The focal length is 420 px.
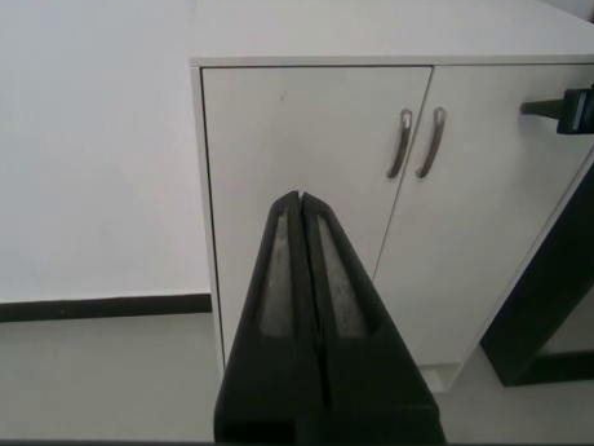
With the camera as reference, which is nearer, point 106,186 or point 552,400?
point 106,186

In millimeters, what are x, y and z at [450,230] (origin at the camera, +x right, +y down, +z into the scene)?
(223, 11, 637)

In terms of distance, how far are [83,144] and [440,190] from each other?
0.61 m

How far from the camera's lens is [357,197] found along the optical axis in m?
0.56

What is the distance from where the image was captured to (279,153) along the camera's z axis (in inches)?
19.25

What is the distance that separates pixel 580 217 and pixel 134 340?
987 mm

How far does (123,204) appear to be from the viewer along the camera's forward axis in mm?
850

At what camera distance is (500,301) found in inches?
30.58

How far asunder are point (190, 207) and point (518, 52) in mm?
635

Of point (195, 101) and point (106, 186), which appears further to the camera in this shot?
point (106, 186)

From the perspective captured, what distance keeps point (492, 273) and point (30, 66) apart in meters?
0.83

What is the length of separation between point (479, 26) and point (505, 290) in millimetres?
440

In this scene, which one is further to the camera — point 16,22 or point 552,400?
point 552,400

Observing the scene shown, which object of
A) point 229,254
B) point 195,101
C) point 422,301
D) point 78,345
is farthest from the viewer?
point 78,345

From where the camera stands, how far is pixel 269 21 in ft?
1.65

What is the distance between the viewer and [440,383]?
1013mm

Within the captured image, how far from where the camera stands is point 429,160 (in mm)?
532

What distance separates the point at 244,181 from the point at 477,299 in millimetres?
498

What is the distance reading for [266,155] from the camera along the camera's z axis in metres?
0.49

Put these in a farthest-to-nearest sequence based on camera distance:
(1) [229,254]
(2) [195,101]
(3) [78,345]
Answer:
(3) [78,345] → (1) [229,254] → (2) [195,101]

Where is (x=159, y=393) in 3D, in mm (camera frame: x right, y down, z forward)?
(-318, 393, 949)

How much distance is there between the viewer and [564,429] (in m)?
1.00

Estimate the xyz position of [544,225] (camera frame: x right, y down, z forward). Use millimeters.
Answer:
(370, 4, 661)
